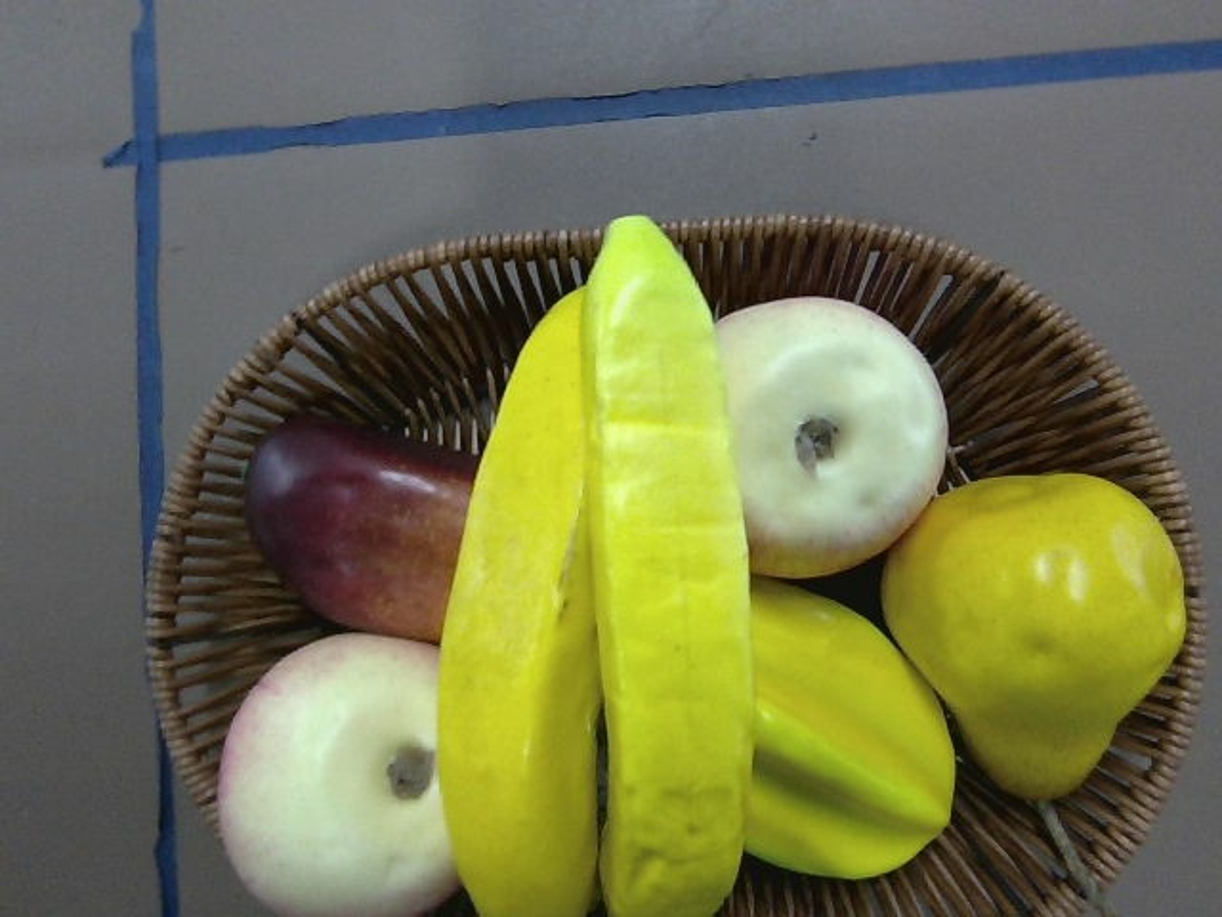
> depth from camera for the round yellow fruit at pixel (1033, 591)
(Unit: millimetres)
About 211 millimetres from the camera.
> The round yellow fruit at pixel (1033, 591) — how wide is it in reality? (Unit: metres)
0.068 metres
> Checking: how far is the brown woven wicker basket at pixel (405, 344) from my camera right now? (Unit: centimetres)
Roughly 28.9 centimetres from the viewpoint.
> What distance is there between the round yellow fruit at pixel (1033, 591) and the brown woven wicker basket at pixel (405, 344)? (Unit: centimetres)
My estimate is 19.8 centimetres.
